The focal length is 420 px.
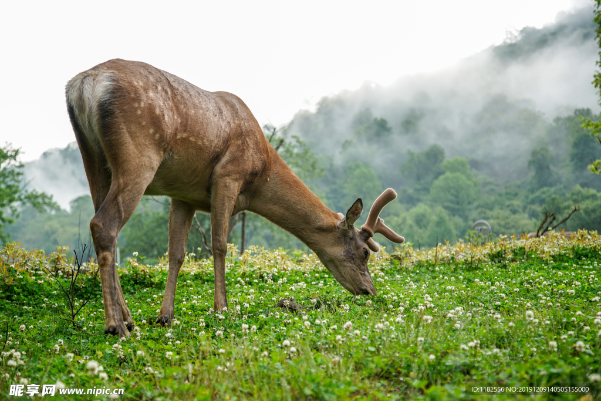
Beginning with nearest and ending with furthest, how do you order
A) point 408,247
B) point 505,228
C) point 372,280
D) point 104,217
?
point 104,217 < point 372,280 < point 408,247 < point 505,228

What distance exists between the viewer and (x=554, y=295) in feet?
17.0

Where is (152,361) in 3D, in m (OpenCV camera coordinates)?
(-1.19, 1.29, 3.34)

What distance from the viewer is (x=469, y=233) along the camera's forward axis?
1355cm

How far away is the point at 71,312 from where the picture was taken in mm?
4746

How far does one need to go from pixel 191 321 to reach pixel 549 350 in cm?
347

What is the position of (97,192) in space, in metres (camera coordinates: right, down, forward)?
(-2.28, -0.09, 4.67)

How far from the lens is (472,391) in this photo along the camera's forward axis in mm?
2311

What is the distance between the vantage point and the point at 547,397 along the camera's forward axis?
7.31ft

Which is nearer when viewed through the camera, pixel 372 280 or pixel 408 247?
pixel 372 280

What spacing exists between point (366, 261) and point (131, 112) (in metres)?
3.69

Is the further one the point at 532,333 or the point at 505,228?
the point at 505,228

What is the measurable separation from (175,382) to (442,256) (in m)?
7.32

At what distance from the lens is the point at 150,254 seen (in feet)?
119

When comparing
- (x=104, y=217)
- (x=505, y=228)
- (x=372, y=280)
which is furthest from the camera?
(x=505, y=228)

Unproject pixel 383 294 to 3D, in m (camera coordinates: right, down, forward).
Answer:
(1.13, 1.27, 5.62)

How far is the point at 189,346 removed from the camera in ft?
11.9

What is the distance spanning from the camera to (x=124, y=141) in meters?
4.18

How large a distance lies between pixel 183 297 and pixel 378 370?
13.4ft

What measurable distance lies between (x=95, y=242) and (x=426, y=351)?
317 centimetres

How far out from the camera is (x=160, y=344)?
3709 mm

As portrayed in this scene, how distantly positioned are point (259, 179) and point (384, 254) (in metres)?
4.16

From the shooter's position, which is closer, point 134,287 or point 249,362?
point 249,362
